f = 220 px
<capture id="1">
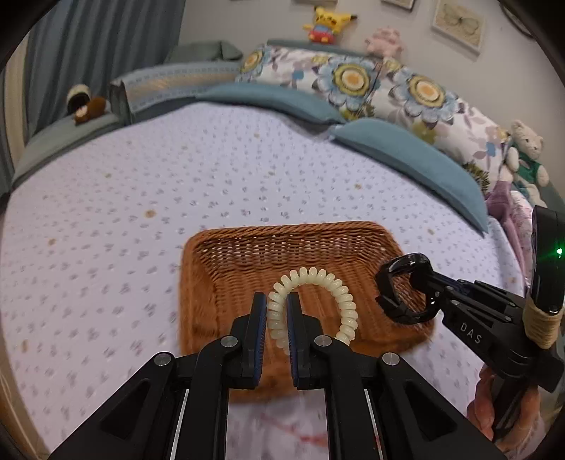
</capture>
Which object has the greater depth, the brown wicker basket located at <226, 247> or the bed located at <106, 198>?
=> The bed.
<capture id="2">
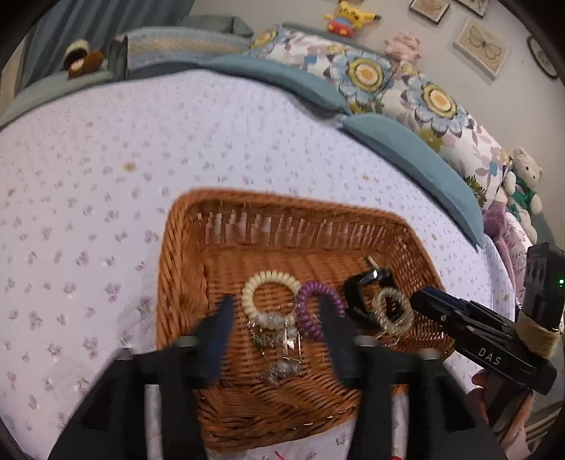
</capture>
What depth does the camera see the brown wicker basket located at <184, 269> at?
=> Roughly 5.3 inches.
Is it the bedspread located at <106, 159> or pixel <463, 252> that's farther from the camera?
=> Pixel <463, 252>.
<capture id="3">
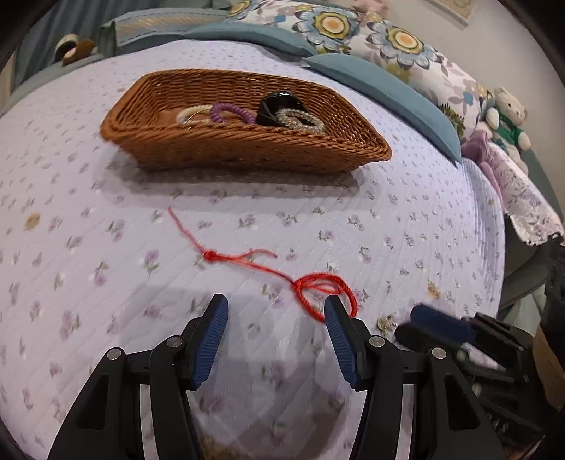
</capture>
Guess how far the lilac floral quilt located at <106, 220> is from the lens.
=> Roughly 5.0 inches.
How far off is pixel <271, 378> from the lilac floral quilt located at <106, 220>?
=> Roughly 6.3 inches.
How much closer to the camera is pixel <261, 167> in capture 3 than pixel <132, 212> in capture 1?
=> 4.9 inches.
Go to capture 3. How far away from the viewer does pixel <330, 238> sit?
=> Roughly 7.3 inches.
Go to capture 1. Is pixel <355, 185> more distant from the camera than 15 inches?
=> Yes.
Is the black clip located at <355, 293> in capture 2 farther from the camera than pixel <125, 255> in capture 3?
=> Yes.
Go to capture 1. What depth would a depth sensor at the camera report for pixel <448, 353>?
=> Roughly 9.0 inches.
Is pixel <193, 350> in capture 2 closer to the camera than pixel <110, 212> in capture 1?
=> Yes.
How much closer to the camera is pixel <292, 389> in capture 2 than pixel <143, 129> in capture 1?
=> 19.0 inches.
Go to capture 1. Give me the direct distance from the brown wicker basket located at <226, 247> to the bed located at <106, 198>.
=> Roughly 12.6 inches.
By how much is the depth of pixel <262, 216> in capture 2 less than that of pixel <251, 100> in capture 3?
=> 2.4 inches.
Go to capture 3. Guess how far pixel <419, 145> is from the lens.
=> Roughly 18.4 inches.
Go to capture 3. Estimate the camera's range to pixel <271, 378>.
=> Roughly 4.2 inches.
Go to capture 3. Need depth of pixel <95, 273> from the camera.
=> Roughly 4.1 inches.
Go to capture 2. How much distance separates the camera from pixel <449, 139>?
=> Roughly 22.2 inches.
